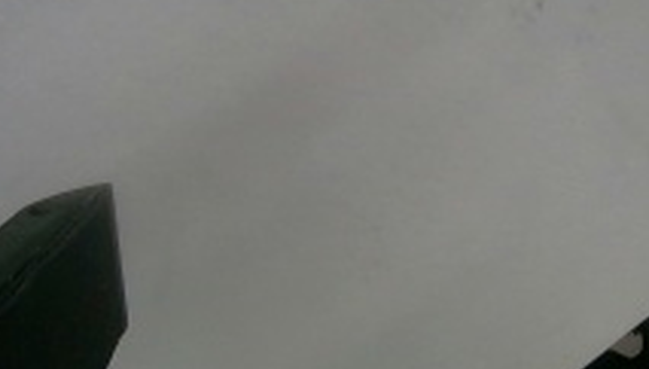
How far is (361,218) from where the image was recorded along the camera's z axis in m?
0.21

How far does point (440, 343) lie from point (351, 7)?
4.51 inches

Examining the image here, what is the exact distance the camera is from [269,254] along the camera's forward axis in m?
0.21

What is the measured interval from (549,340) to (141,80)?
16.2 centimetres

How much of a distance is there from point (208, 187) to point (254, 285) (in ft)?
0.11

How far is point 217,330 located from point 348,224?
0.05 meters

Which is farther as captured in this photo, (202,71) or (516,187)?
(516,187)

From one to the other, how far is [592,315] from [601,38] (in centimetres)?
9.6

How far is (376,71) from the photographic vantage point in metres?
0.20

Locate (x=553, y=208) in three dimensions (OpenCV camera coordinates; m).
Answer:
(0.077, 0.008, 0.222)

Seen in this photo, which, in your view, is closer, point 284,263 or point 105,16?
point 105,16

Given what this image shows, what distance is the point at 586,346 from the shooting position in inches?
9.24

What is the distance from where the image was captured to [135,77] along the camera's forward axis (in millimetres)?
194

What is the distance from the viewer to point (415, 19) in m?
0.20

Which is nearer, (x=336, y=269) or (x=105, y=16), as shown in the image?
(x=105, y=16)

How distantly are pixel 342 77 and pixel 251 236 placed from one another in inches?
2.24

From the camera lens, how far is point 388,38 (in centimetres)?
20.3

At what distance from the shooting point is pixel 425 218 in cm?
21.6

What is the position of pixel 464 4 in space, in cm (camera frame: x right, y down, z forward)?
(4.4, -5.6, 20.5)

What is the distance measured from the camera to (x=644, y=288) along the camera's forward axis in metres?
0.23

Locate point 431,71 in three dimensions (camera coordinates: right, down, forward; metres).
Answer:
(0.034, -0.036, 0.207)
